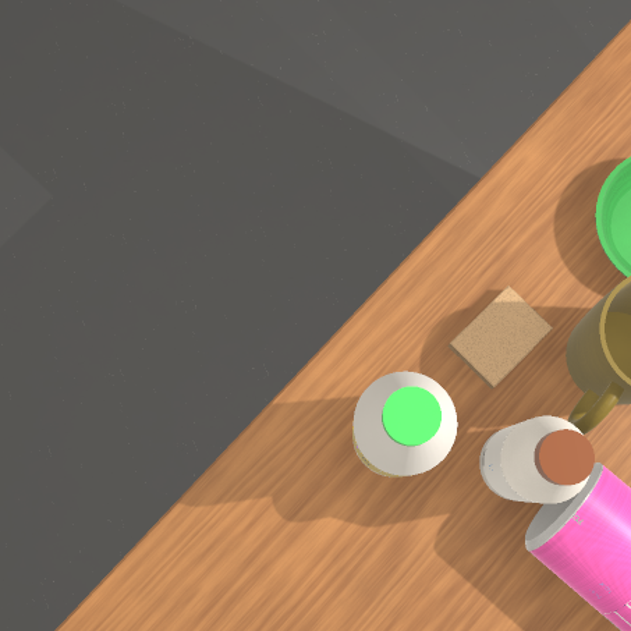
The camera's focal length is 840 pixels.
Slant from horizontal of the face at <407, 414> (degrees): 0°
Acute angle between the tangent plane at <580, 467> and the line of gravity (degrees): 90°
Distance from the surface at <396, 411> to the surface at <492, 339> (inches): 7 inches
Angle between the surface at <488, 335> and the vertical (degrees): 90°
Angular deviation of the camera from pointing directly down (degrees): 12°
